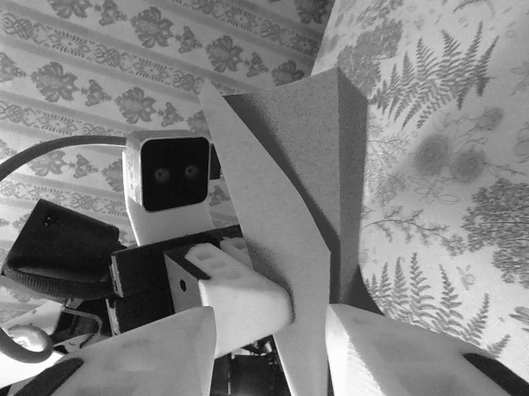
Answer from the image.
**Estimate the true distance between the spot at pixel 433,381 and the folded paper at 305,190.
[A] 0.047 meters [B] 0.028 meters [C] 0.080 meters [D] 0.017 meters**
C

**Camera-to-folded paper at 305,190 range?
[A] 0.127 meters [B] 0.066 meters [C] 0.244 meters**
A

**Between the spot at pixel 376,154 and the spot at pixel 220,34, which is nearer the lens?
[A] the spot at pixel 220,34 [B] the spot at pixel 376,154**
B

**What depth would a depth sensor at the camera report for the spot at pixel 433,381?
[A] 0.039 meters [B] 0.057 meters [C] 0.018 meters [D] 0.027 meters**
B

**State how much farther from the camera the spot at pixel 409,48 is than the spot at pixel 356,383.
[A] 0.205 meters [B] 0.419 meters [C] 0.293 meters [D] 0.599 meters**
C

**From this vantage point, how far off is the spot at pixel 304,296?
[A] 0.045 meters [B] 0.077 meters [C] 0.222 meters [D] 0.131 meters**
D

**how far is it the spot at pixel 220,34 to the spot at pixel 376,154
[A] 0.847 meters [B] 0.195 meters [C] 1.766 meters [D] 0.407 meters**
D

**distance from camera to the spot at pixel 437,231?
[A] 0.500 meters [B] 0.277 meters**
B

